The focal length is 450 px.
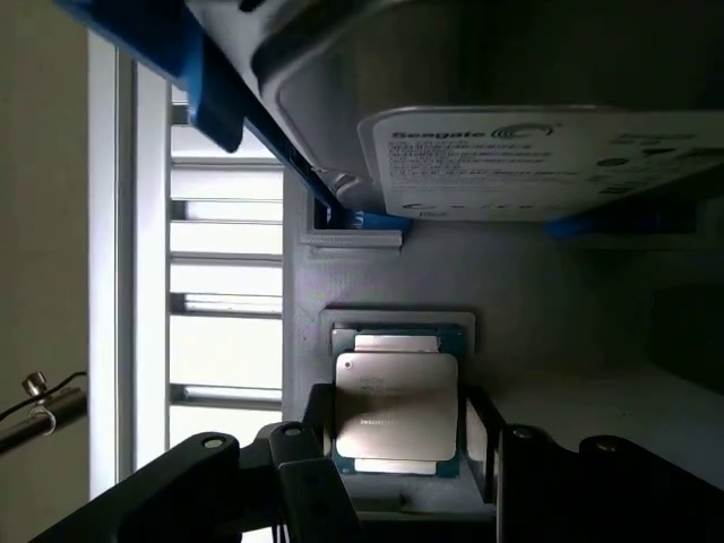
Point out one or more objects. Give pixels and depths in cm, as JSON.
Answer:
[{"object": "grey plastic holder", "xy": [372, 273], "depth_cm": 17.7}]

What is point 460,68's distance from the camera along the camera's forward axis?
4.4 centimetres

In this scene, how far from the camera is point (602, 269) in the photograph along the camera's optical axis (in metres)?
0.170

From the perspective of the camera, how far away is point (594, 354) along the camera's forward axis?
0.172 meters

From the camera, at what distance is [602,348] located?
17.2cm

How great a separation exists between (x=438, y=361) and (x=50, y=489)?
0.431 metres

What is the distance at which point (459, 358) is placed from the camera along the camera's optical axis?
15.5 cm

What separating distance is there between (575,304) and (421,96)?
0.480 feet

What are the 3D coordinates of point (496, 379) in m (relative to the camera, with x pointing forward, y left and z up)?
(0.176, -0.053, -0.041)

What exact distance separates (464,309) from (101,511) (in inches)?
5.30

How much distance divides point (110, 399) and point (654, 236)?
220 millimetres

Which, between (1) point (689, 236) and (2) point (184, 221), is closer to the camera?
(1) point (689, 236)

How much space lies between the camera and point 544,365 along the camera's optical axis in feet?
0.572

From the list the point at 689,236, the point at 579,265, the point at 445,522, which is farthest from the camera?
the point at 579,265

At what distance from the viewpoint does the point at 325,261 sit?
0.178m

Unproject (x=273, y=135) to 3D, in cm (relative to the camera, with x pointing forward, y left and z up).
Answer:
(7.3, 1.4, 2.3)

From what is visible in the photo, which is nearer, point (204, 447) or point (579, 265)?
point (204, 447)

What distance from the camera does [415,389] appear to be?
0.483ft
